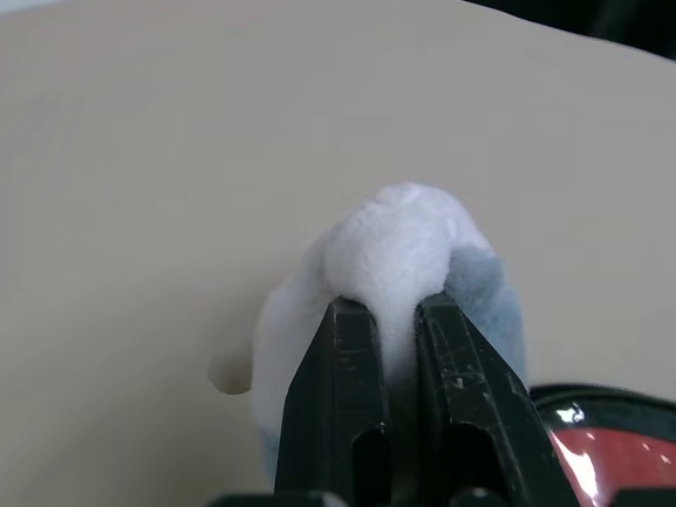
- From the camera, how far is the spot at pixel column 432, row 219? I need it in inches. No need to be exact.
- 4 inches
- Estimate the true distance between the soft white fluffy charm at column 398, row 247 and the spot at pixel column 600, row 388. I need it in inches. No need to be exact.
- 6 inches
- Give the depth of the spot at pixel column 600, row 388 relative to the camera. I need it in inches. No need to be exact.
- 7 inches
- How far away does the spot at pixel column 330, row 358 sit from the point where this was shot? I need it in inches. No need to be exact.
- 3 inches
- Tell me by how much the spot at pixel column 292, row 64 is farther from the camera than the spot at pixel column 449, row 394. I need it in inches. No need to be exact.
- 12 inches
